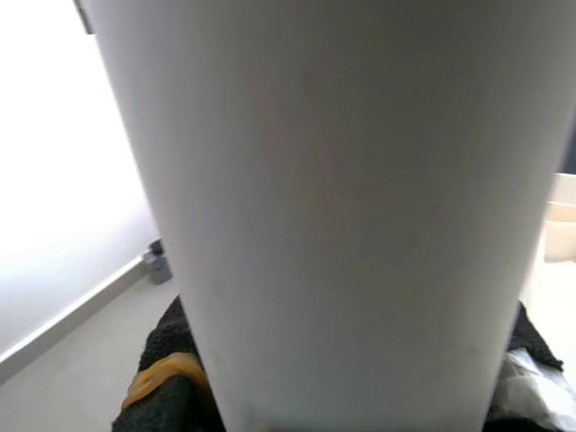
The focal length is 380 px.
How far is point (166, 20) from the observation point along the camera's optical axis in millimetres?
49

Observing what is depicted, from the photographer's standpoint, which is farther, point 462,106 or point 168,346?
point 168,346

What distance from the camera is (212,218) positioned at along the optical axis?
2.25 inches

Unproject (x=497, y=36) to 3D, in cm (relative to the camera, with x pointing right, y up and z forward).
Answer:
(2.6, 2.2, 4.6)

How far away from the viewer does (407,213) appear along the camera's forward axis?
0.170 ft

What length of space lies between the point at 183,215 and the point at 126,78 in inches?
0.85

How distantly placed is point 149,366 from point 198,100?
48mm

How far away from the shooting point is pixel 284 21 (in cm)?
4.5

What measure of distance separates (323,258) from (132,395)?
4.4 cm

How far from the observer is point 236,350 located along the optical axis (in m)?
0.064

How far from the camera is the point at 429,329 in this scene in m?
0.057

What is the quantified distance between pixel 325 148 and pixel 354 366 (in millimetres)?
36

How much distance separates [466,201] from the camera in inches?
2.01

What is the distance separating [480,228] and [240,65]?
3.9 centimetres

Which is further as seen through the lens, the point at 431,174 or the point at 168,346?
the point at 168,346

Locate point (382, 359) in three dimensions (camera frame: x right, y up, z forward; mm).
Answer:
(15, -23, 60)

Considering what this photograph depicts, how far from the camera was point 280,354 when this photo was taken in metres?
0.062

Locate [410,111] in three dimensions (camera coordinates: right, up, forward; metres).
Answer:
(0.016, 0.013, 0.048)

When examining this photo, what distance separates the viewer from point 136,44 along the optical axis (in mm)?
53

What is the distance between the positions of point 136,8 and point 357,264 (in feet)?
0.150
